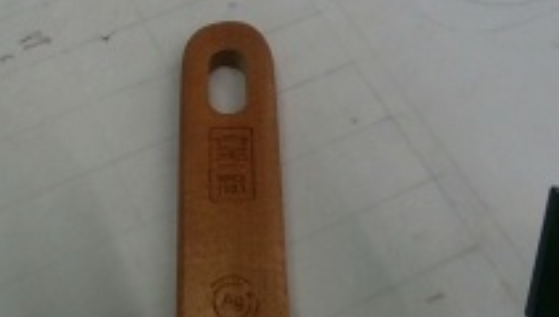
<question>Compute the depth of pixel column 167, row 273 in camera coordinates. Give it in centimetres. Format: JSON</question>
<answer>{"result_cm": 13.3}</answer>
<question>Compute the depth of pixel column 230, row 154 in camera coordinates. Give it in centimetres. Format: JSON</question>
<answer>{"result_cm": 13.8}</answer>
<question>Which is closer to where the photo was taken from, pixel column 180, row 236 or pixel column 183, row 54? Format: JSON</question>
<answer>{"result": "pixel column 180, row 236"}</answer>
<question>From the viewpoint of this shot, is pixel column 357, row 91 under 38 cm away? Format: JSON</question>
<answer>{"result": true}</answer>
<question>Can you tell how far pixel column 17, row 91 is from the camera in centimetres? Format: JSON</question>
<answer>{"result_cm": 15.1}</answer>
